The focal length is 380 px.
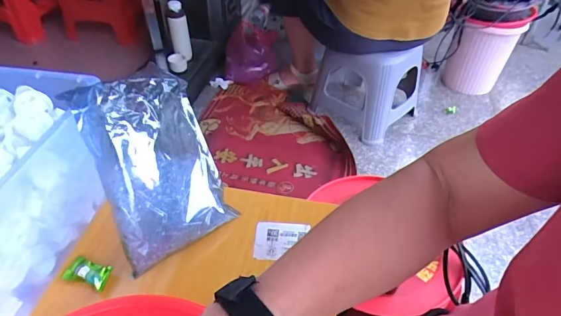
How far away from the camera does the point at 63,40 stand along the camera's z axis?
184.8 centimetres

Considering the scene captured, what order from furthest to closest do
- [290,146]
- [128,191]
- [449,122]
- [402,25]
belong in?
[449,122], [290,146], [402,25], [128,191]

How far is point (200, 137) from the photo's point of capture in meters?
0.417

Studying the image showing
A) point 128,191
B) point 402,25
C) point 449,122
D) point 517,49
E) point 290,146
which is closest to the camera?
point 128,191

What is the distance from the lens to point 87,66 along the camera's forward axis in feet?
6.381

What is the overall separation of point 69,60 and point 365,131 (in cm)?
152.0

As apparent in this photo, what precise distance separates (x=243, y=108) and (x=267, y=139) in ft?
0.696

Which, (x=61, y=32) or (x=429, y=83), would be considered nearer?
(x=429, y=83)

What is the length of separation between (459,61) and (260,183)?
89.9 cm

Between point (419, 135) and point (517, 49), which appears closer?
point (419, 135)

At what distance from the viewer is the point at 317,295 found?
0.794ft

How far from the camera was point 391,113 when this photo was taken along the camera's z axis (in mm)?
1316

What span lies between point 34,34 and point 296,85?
1.313 meters

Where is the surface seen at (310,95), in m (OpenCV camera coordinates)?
(0.115, -0.237, 1.471)

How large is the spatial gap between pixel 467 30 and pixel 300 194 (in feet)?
2.729

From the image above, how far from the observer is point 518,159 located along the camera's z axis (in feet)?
0.805

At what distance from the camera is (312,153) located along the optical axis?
4.172 feet

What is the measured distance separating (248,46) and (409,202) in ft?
4.126

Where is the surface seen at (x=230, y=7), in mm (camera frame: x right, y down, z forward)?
(-221, -662, 1696)

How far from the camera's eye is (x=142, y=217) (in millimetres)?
366

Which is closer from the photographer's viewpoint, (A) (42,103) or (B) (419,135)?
(A) (42,103)

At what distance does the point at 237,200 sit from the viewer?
44.9cm

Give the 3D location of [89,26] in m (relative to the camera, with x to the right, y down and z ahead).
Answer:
(-0.890, -0.609, 1.788)
